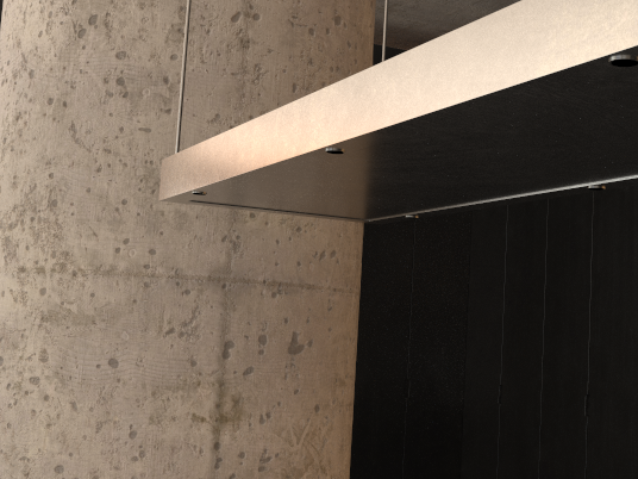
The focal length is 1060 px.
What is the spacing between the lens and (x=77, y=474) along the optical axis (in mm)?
2585

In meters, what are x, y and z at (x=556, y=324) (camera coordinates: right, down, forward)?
(1.17, 0.42, 5.13)

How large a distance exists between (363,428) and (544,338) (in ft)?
3.56

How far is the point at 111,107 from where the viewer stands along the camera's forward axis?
2.66 m

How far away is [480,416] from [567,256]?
1.11m

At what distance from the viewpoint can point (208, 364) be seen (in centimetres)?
262

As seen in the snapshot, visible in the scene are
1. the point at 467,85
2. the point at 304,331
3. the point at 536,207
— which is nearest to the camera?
the point at 467,85

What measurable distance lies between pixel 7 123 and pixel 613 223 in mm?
2923

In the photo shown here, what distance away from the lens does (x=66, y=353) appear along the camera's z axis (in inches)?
103

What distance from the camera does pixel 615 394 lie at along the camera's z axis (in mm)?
4673

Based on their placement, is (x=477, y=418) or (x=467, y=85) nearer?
(x=467, y=85)

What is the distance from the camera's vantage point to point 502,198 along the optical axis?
1970mm

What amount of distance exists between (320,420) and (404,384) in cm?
296

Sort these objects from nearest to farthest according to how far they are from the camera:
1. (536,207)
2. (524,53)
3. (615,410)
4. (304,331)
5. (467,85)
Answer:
(524,53)
(467,85)
(304,331)
(615,410)
(536,207)

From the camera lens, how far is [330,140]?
152cm

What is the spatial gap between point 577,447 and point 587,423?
131 mm

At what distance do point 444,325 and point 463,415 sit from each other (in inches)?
19.9

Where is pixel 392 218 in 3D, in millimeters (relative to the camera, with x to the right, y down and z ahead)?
(167, -48, 2406)

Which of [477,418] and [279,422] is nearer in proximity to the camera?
[279,422]

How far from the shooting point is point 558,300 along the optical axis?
5.12 meters

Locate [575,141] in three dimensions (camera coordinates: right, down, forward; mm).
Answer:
(341, -130, 1375)

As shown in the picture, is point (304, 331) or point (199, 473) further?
point (304, 331)

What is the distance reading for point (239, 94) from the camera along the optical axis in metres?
2.69
